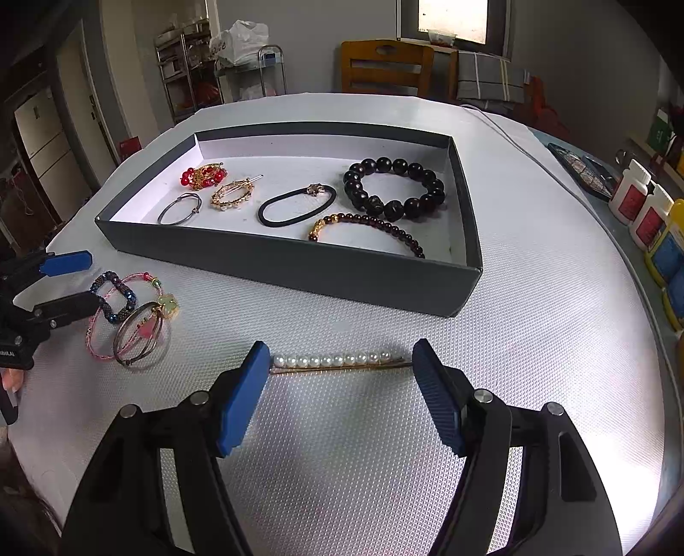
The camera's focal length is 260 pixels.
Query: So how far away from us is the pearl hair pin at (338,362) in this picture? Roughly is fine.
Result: 12 centimeters
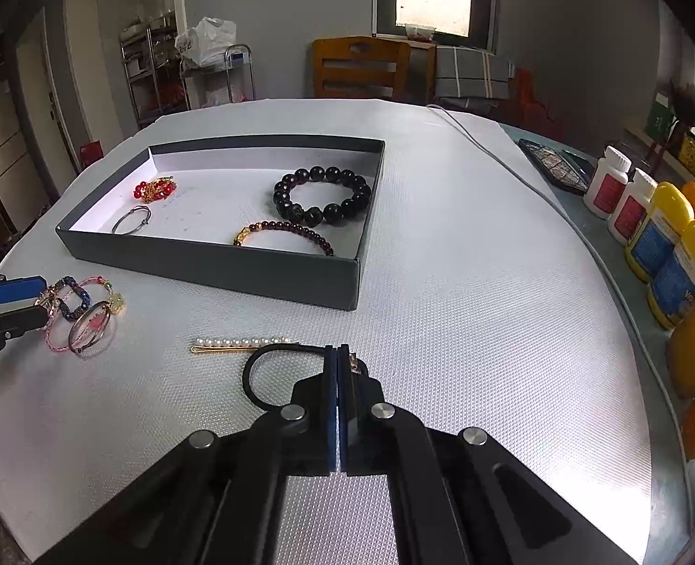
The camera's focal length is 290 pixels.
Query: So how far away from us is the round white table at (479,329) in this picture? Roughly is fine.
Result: 16 centimeters
